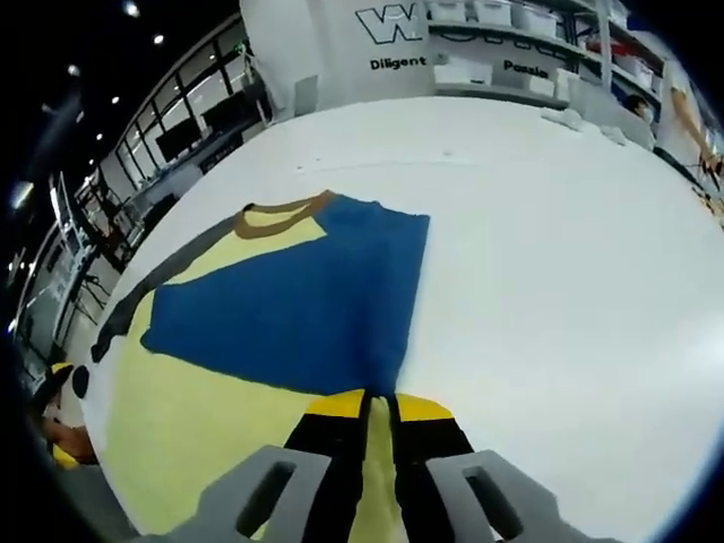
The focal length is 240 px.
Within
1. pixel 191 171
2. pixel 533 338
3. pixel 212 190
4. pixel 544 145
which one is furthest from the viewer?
pixel 191 171

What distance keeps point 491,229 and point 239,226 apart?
0.935 ft

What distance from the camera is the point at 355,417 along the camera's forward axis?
0.270 feet

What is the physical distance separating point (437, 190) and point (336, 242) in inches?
4.94

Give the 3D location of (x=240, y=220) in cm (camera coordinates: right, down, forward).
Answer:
(-17.9, -8.5, 27.3)

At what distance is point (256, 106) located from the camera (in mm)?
1696

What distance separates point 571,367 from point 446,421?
0.098 metres

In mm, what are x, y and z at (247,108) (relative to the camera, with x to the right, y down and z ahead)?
(-1316, -1809, 1691)

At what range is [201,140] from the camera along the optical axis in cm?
185.2

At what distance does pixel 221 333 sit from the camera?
15.7 cm

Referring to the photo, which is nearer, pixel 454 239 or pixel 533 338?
pixel 533 338

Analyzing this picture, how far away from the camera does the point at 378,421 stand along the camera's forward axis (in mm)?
106

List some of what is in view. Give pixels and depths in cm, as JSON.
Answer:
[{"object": "blue sleeve", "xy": [294, 301], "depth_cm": 16.2}]

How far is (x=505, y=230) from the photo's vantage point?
0.601 feet

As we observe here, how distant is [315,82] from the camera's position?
1.361 meters

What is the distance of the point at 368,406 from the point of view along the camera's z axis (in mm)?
97

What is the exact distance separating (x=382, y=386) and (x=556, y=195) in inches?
10.74

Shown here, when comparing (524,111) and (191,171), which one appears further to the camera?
(191,171)
